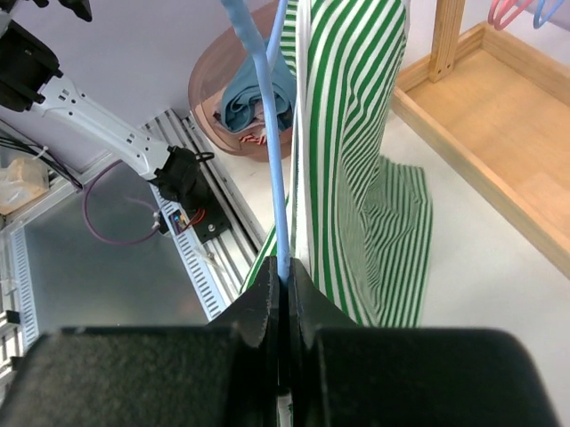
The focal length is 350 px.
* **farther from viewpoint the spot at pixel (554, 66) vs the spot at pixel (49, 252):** The spot at pixel (49, 252)
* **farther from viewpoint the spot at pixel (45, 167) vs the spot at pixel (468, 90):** The spot at pixel (45, 167)
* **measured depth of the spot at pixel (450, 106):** 661 mm
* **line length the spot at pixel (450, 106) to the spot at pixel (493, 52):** 148 mm
